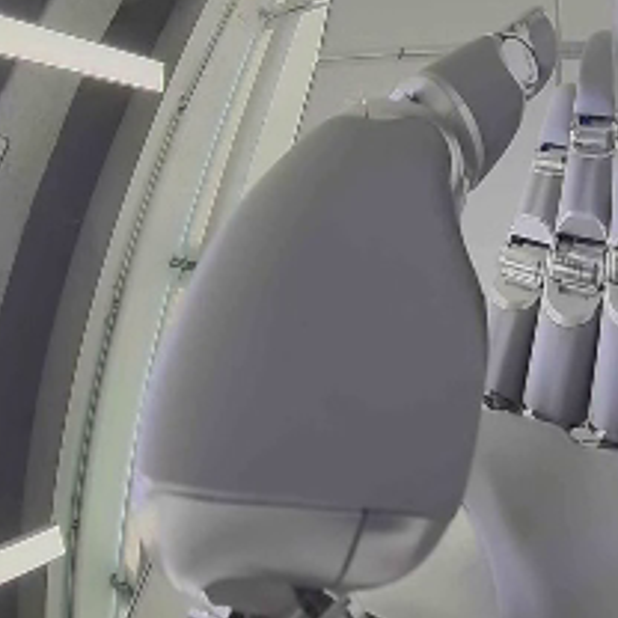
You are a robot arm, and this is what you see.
- Camera-to-pixel column 286, row 51 range, in metres? A rough figure will do. Format: JSON
- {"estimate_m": 1.7}
- Depth reading at pixel column 447, row 31, in metres? A rough figure will do. Format: JSON
- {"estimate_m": 1.1}
- how far away is pixel column 295, row 40 from the camera in this shot
I need it in metres. A rough figure will do. Format: JSON
- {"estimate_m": 1.7}
